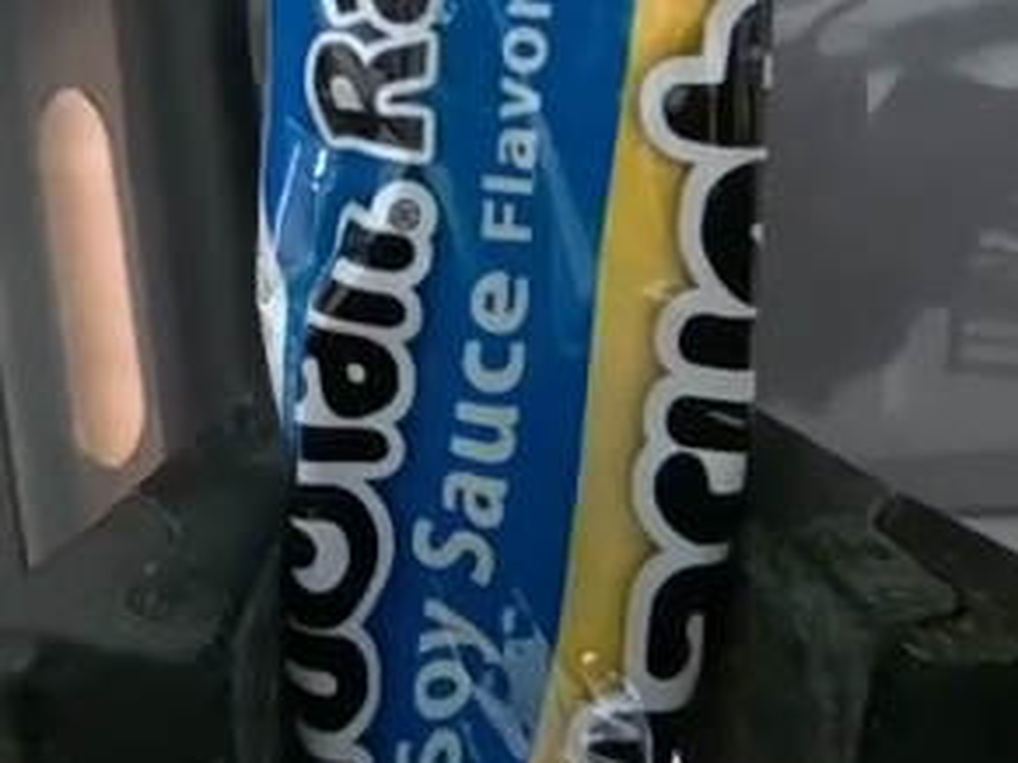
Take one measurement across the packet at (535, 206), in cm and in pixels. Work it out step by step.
True span: about 3.3 cm
Opposite edges: (265, 197), (754, 215)
Apparent span = sqrt((754 - 265)^2 + (215 - 197)^2) = 489 px
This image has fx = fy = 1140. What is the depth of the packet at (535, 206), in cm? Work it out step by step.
Distance from the camera = focal length * true span / apparent span = 1140 * 3.3 / 489 = 7.7 cm
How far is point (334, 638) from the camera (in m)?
0.077
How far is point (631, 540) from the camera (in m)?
0.075
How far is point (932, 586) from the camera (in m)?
0.063
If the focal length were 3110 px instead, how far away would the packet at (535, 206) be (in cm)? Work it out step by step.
Distance from the camera = focal length * true span / apparent span = 3110 * 3.3 / 489 = 21.0 cm
